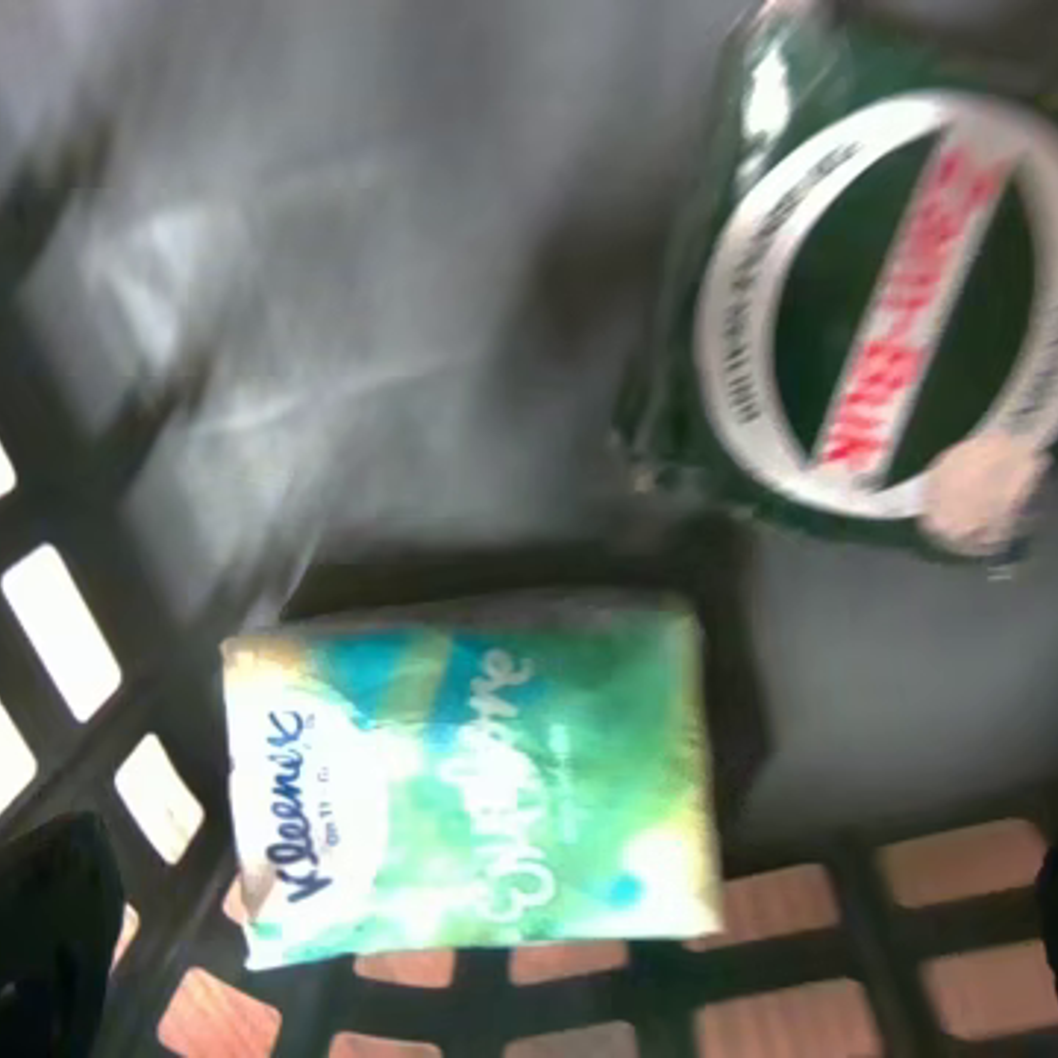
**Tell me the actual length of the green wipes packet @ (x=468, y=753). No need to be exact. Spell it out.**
Seven centimetres

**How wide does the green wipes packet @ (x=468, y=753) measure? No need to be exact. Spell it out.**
Five centimetres

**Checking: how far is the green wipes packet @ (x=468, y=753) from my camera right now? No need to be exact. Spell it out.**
Fourteen centimetres

